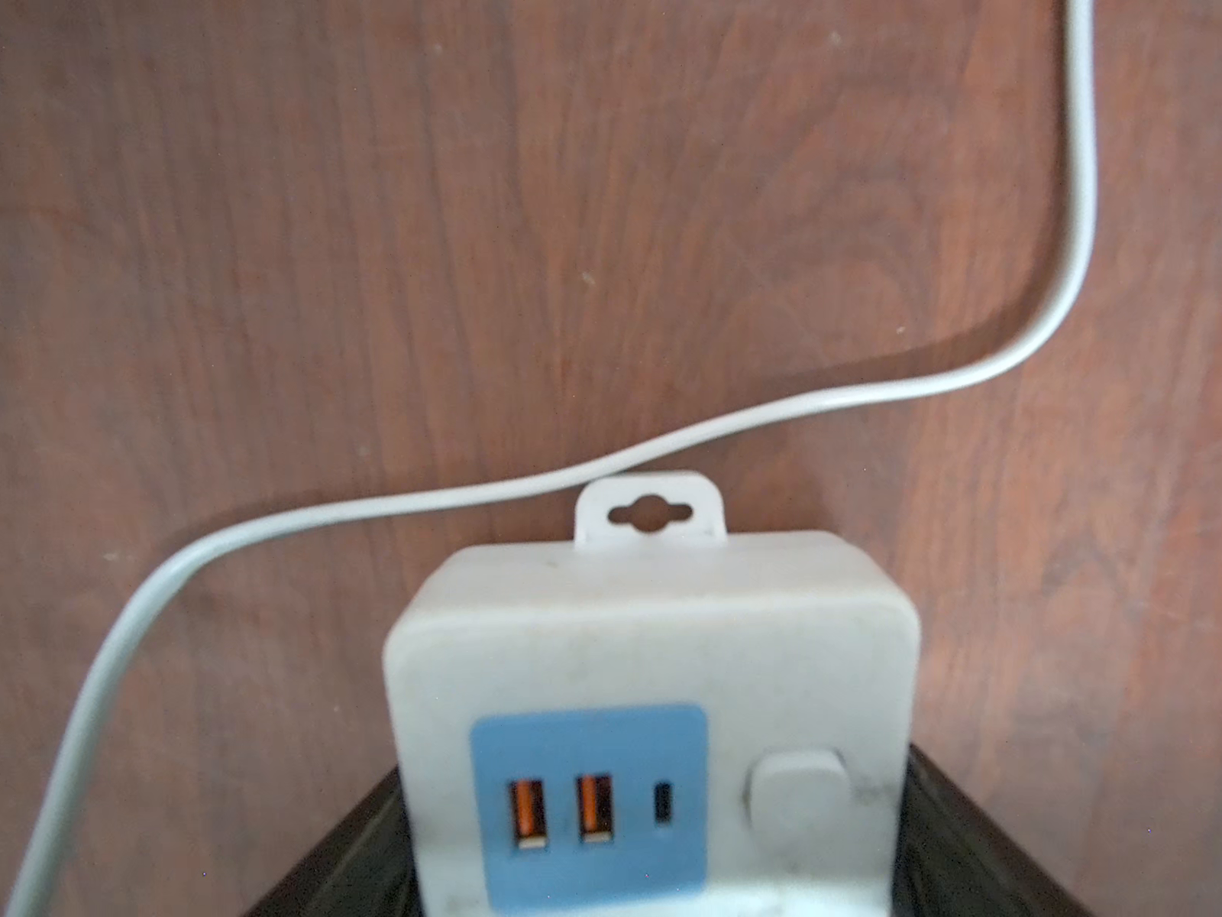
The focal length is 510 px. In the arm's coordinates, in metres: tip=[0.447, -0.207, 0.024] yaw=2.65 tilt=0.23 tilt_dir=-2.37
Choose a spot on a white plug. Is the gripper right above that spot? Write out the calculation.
White plug: at (648, 695)
Going straight down, the gripper lands at: (669, 754)
Error right in the picture ≈ -0.004 m
Error up in the picture ≈ 0.029 m
Picture right, in the arm's axes = (cos(yaw), sin(yaw)) = (cos(2.65), sin(2.65)) = (-0.882, 0.472)
Picture up, in the arm's axes = (-sin(yaw), cos(yaw)) = (-0.472, -0.882)
Move = error right × picture right + error up × picture up = -0.004 × (-0.882, 0.472) + 0.029 × (-0.472, -0.882) = (-0.010, -0.027) m
Goal = tip + move = (0.447, -0.207) + (-0.010, -0.027) = (0.437, -0.234) m
Distance to move = √((-0.010)² + (-0.027)²) = 0.029 m
Lined up (within 0.02 m)? 0.029 ≥ 0.02, so no
